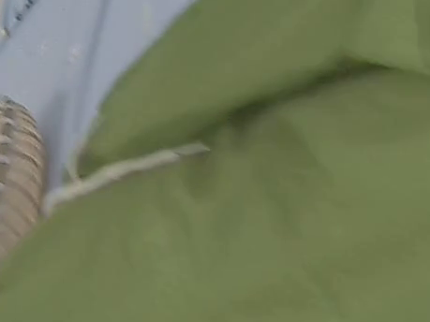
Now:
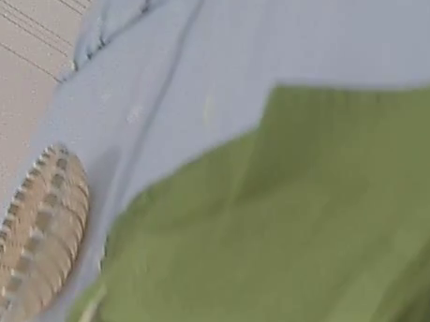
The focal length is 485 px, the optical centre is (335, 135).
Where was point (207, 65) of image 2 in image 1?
out of view
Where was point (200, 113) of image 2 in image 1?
[144, 28]
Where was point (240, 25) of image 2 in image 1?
out of view
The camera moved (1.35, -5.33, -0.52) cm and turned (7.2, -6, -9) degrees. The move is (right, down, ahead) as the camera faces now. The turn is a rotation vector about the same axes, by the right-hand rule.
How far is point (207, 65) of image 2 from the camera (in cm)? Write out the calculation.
In image 1: out of view, so can't triangulate
Estimated depth ≈ 58.8 cm
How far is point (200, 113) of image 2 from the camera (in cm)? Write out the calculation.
In image 1: (144, 28)
Lens distortion: too large to triangulate
Estimated depth ≈ 53.2 cm
